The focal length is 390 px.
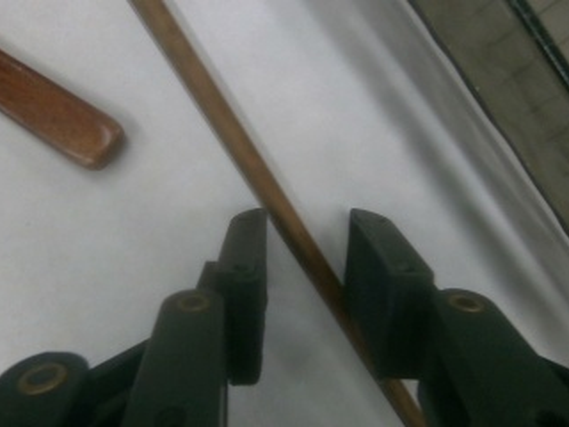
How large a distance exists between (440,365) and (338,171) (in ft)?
0.203

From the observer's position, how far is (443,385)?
0.062 meters

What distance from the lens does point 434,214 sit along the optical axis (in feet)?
0.373

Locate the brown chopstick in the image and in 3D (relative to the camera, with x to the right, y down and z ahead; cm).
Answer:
[253,161], at (-0.9, -1.5, 11.0)

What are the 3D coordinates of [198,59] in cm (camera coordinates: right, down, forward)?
(-2.5, -4.4, 10.9)

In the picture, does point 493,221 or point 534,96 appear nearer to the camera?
point 534,96

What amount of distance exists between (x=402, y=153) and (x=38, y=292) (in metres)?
0.114

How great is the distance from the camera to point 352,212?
0.357 feet

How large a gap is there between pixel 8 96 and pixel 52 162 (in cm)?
2.0

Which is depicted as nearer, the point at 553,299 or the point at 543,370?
the point at 543,370

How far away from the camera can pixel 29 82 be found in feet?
0.334

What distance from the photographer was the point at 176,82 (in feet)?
0.362

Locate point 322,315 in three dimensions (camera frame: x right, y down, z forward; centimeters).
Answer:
(1.1, 3.0, 11.3)

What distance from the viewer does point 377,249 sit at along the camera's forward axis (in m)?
0.076

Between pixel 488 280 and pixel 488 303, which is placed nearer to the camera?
pixel 488 303

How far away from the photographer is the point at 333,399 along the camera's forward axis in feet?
0.375

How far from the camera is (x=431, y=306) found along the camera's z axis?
2.69 inches

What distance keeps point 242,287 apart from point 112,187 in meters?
0.064
